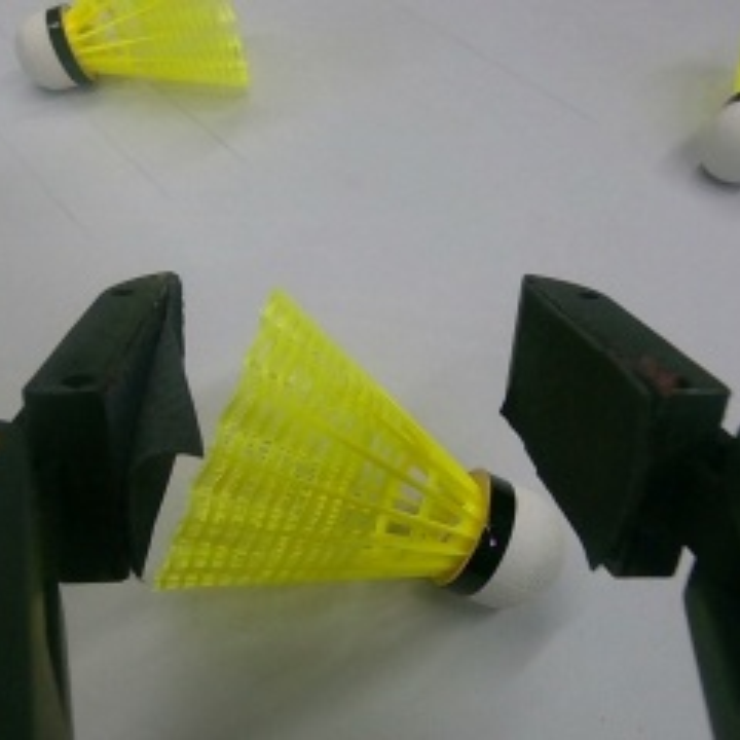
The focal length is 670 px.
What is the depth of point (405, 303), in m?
0.20
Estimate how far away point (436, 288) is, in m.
0.21
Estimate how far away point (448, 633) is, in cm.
14.8
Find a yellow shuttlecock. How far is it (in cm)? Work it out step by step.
Location: (152, 38)
Endpoints: (16, 44), (242, 44)
Span in the image = 242 - 16 = 226 px
True span: about 8.1 cm
Distance = focal length * true span / span in the image = 670 * 8.1 / 226 = 24.0 cm
